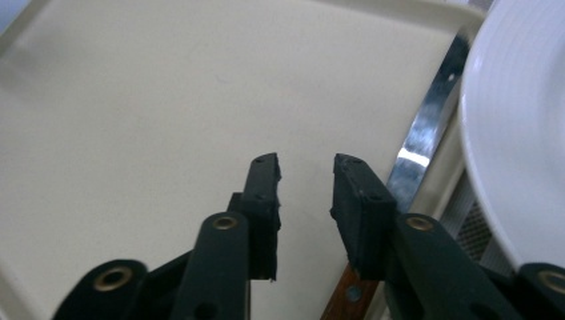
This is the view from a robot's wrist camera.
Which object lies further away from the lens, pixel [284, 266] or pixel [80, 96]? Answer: Pixel [80, 96]
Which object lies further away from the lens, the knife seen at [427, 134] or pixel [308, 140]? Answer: Pixel [308, 140]
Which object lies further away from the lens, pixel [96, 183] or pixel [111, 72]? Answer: Pixel [111, 72]
